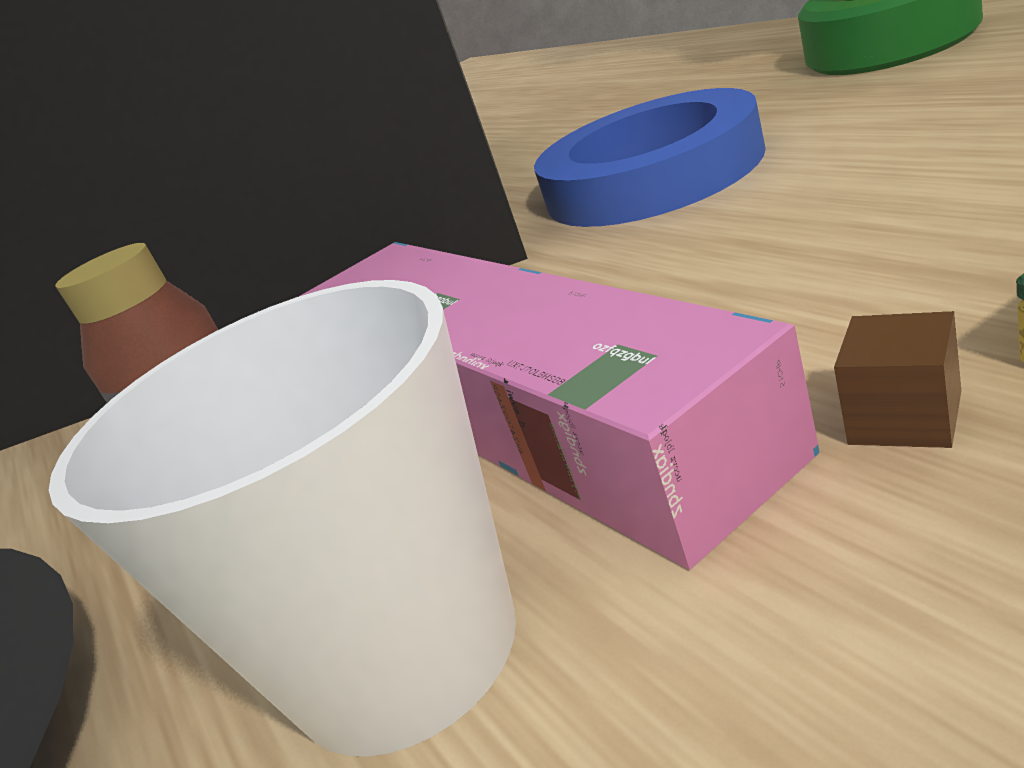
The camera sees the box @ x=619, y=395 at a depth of 194 mm.
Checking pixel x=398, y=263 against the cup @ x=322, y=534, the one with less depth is the cup @ x=322, y=534.
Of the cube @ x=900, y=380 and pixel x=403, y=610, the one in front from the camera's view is pixel x=403, y=610.
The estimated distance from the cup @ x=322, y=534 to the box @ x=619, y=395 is 80 mm.
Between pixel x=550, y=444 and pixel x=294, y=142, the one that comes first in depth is pixel x=550, y=444.
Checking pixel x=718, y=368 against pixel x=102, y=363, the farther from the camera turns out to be pixel x=102, y=363.
